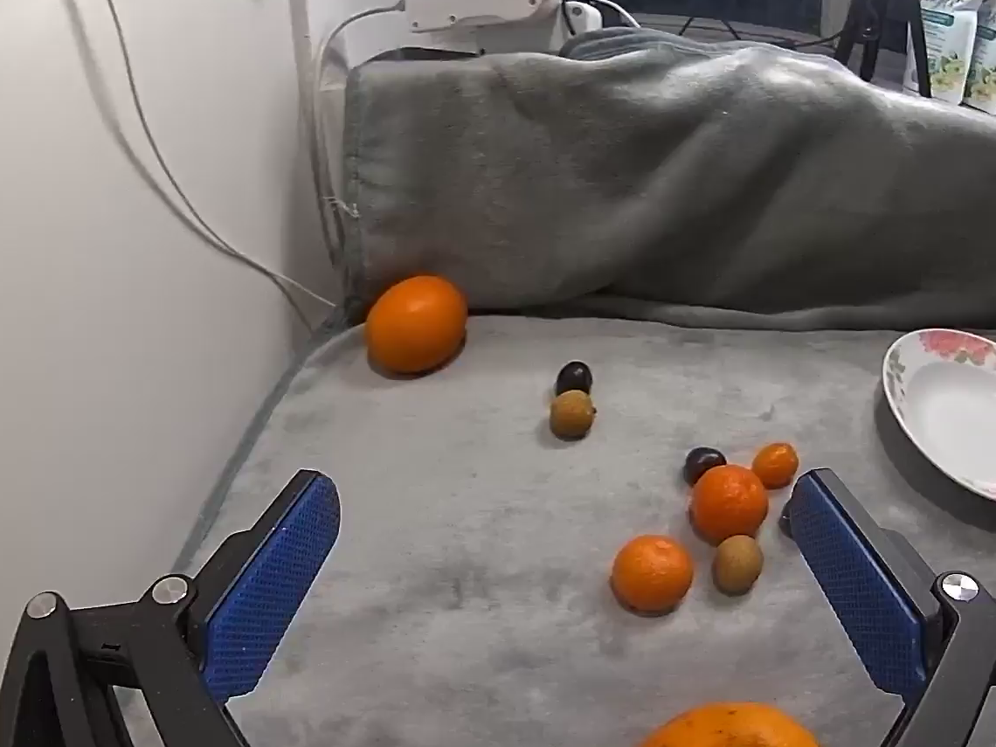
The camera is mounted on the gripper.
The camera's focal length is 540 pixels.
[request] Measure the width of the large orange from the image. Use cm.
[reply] 7.4 centimetres
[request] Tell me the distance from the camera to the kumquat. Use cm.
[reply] Around 27.6 centimetres.
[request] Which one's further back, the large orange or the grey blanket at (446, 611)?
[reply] The large orange is the farther one.
